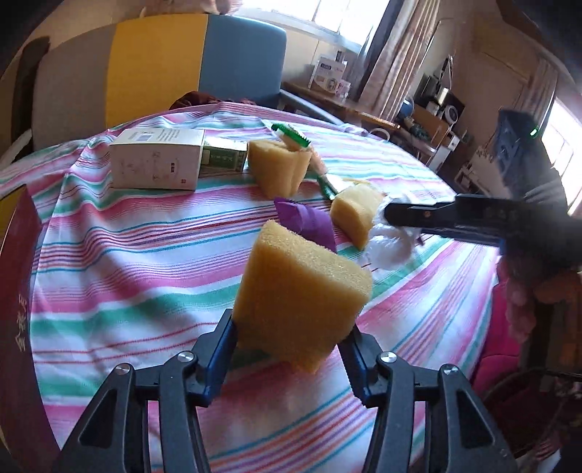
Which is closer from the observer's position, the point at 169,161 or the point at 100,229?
the point at 100,229

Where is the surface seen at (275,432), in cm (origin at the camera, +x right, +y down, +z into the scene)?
(-0.6, 9.8, 9.4)

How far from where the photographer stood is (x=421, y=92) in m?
1.562

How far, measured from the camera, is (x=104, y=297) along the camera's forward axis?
11.4cm

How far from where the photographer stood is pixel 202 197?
0.209m

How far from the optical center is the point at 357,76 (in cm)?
115.9

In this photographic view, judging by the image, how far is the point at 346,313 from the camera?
0.284ft

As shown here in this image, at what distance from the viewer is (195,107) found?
37.8 centimetres

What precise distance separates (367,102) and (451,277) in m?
1.572

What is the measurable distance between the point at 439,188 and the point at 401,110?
147.4 cm

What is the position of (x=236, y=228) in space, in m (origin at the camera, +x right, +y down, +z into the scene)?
(-0.044, -0.022, 0.193)

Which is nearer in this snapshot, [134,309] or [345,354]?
[345,354]

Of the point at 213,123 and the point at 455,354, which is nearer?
the point at 455,354

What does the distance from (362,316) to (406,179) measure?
1.370 feet

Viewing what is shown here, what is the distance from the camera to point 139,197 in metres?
0.178

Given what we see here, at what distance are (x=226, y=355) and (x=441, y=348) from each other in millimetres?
192

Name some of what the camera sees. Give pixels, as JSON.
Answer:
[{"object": "maroon box", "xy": [14, 291]}]

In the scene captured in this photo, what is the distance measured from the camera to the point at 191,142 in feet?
0.583
